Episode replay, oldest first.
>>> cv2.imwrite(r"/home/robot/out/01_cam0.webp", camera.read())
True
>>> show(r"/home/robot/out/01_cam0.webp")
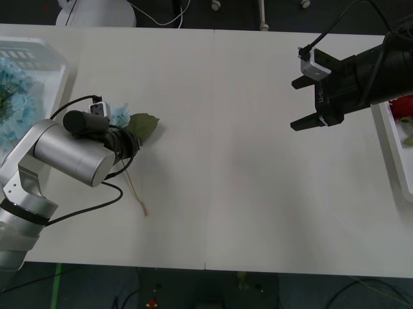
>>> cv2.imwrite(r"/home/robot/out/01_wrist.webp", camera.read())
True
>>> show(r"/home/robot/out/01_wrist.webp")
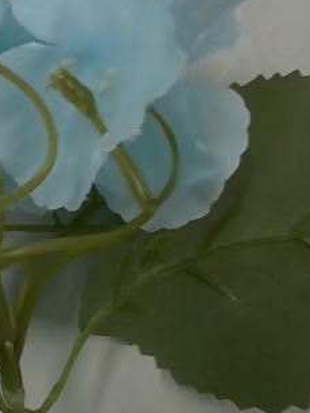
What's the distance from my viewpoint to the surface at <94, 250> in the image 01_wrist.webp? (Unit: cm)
It's 14.5 centimetres away.
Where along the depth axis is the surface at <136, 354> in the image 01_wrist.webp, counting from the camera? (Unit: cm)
Its depth is about 15.0 centimetres.
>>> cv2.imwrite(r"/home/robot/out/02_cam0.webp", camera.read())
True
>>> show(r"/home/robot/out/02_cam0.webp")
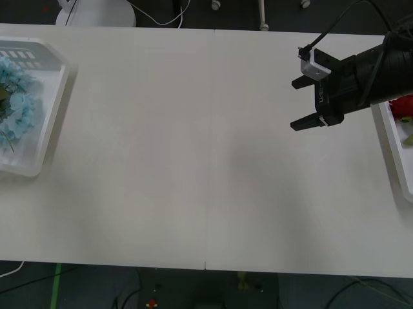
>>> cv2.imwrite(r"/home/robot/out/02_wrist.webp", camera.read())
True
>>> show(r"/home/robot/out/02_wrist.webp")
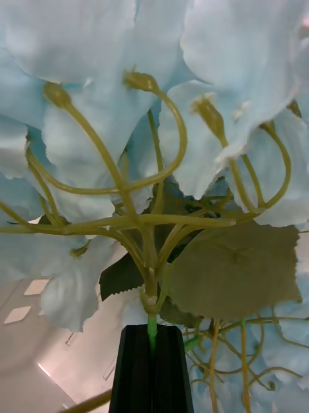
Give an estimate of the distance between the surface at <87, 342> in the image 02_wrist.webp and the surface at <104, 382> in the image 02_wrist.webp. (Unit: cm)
That's roughly 3.9 centimetres.
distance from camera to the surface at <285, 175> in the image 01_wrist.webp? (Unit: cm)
Maybe 15.5 centimetres.
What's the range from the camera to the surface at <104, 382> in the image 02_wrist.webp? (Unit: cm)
About 23.5 centimetres.
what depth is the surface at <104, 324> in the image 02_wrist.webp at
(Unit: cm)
It's about 24.7 centimetres away.
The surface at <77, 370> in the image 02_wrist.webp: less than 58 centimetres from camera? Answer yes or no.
yes
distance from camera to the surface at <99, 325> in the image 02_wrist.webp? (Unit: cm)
I'd say 24.7 centimetres.
